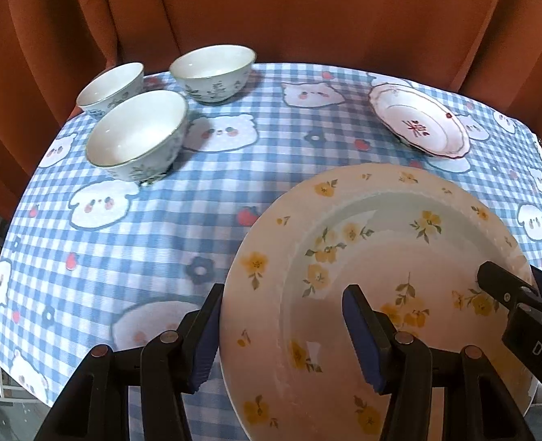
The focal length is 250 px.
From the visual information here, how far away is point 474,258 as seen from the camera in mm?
131

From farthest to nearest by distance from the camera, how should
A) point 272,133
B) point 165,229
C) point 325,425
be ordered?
1. point 272,133
2. point 165,229
3. point 325,425

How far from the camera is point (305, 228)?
12.5cm

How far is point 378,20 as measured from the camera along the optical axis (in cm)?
30.8

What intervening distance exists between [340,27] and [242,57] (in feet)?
0.630

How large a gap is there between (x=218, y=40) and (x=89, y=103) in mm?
259

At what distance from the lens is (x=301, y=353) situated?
108 millimetres

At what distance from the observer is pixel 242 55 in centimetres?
32.7

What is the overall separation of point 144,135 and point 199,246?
165 mm

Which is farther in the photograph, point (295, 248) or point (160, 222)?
point (160, 222)

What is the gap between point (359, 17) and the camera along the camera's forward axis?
1.022 feet

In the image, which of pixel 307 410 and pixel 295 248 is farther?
pixel 295 248

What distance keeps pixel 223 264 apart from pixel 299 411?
0.165 meters

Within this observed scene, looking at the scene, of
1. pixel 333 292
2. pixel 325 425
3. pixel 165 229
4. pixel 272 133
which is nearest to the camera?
pixel 325 425

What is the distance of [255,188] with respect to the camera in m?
0.274

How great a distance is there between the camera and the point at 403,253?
0.148 m

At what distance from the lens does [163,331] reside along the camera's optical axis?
198mm

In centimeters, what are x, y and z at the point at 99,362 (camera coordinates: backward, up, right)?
(-5.8, -4.6, -5.8)

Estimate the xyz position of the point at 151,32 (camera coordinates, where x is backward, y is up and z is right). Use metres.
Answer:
(-0.326, 0.347, -0.228)

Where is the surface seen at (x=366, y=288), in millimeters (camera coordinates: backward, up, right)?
(-138, -41, 57)

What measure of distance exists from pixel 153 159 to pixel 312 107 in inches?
9.70

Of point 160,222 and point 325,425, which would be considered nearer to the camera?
point 325,425

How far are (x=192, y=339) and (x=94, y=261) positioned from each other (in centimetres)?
23.0
